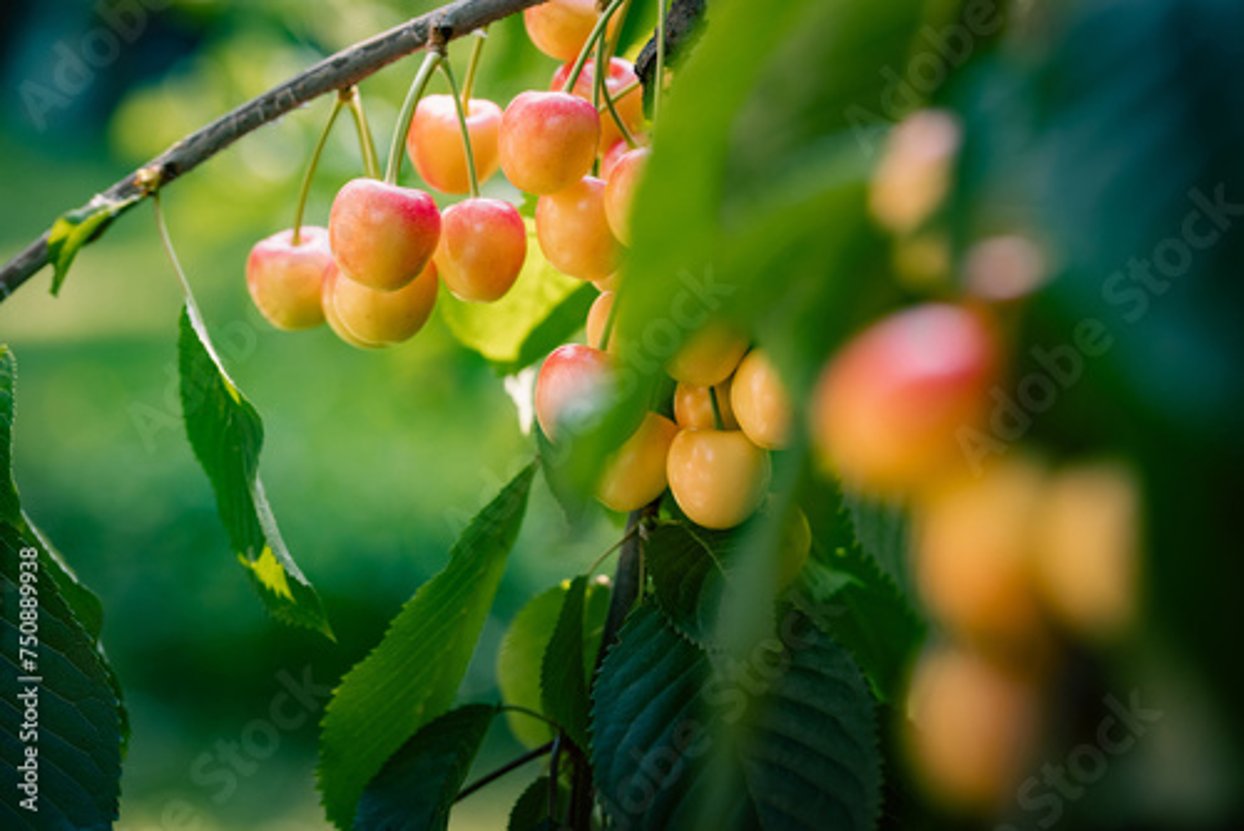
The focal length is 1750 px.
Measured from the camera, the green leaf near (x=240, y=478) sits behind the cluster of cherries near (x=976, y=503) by 0.140 m.
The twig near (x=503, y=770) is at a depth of 0.371 m.
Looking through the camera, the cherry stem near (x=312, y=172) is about 0.364 m away.
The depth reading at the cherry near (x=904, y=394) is 0.200 m.
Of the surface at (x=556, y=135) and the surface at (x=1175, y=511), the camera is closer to the surface at (x=1175, y=511).
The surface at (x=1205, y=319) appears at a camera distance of 0.179 m.
